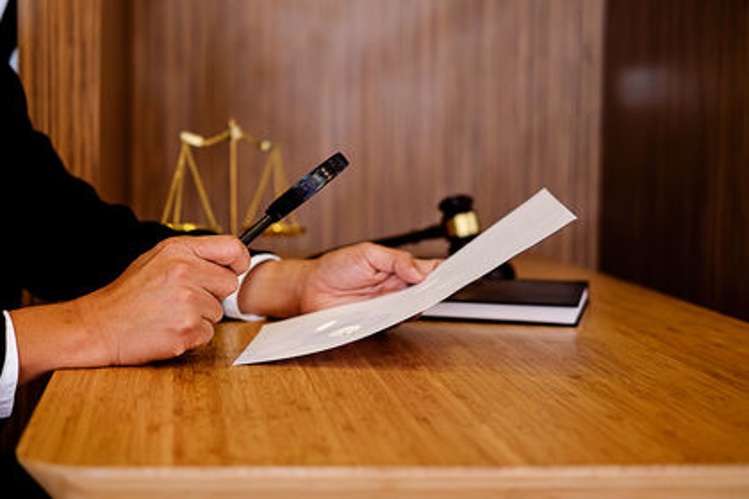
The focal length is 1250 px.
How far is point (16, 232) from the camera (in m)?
1.194
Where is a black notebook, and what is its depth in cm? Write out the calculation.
Pixel: (516, 302)
Endpoints: (425, 310), (587, 300)
Size in the image = sqrt((587 - 425)^2 + (310 - 300)^2) = 162 px
Actual size ≈ 14.1 cm
Distance = focal length * actual size / size in the image = 1250 * 14.1 / 162 = 108.8 cm
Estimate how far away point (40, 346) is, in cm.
85.5
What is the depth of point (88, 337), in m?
0.863
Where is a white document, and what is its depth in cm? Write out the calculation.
Pixel: (412, 296)
Endpoints: (234, 364), (569, 211)
Size in the image = sqrt((569 - 234)^2 + (364 - 211)^2) = 368 px
Actual size ≈ 26.8 cm
Distance = focal length * actual size / size in the image = 1250 * 26.8 / 368 = 91.0 cm
